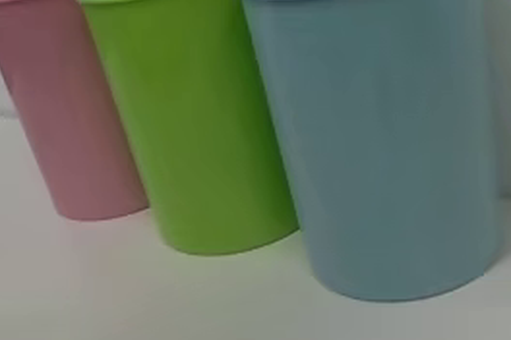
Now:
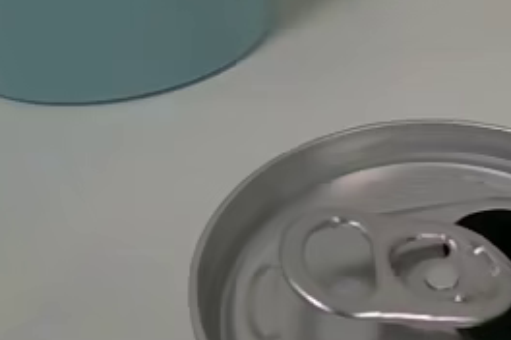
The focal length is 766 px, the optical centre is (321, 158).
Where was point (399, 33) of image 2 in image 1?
out of view
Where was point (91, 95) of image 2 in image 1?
[388, 295]
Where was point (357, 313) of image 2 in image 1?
out of view
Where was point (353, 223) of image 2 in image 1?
out of view
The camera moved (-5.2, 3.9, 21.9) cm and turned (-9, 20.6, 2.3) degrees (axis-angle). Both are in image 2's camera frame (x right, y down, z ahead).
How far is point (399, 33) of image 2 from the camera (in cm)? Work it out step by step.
In image 1: out of view, so can't triangulate
Estimated depth ≈ 34.5 cm
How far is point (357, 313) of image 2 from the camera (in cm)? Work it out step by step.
In image 1: out of view, so can't triangulate
Estimated depth ≈ 7.5 cm
